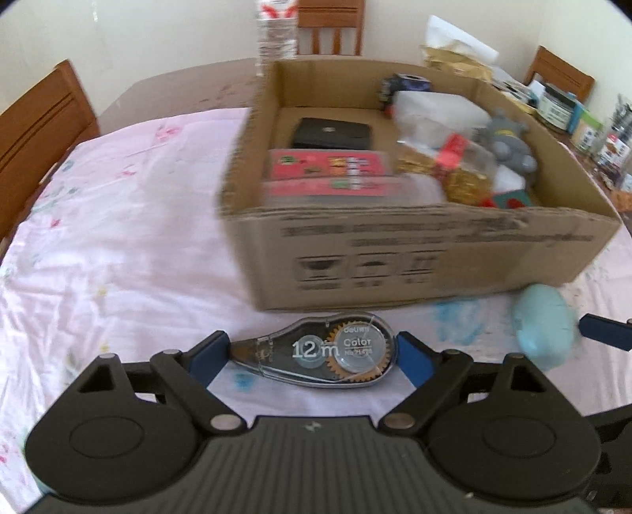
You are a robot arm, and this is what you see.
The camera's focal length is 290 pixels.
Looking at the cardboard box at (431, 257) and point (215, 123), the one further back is point (215, 123).
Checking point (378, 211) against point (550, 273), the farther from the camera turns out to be point (550, 273).
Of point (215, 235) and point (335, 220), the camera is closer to point (335, 220).
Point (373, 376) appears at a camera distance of 128 mm.
